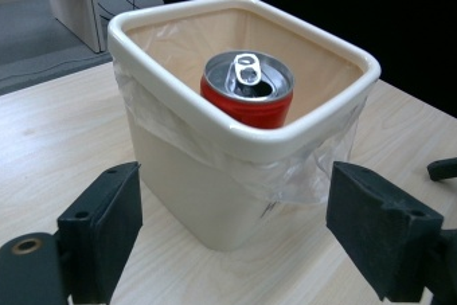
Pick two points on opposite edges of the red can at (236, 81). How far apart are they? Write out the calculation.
Actual span: about 5.4 cm
Opposite edges: (204, 70), (291, 102)
Span in pixels = sqrt((291 - 204)^2 + (102 - 70)^2) = 93 px
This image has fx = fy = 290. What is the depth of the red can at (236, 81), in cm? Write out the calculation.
Depth = focal length * actual span / span in pixels = 290 * 5.4 / 93 = 16.8 cm
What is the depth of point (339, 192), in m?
0.092
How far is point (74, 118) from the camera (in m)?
0.349
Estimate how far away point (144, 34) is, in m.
0.226
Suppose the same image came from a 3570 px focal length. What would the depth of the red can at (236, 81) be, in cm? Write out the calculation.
Depth = focal length * actual span / span in pixels = 3570 * 5.4 / 93 = 207.3 cm
